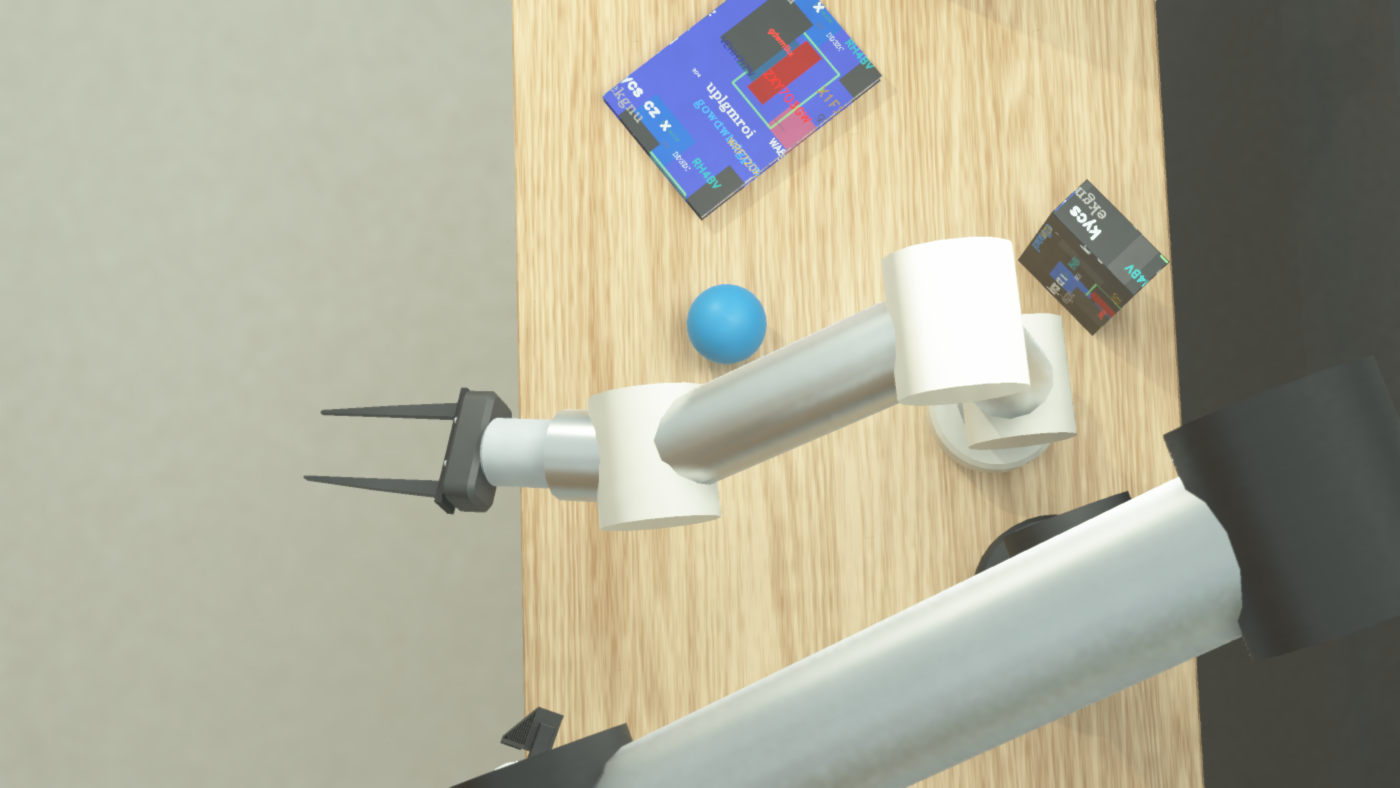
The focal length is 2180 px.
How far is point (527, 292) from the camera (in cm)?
184.8
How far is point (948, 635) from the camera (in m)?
1.024
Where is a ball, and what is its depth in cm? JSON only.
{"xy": [726, 324], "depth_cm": 177.8}
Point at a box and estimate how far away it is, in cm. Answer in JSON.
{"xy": [1091, 257], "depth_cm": 168.2}
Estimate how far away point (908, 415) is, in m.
1.834
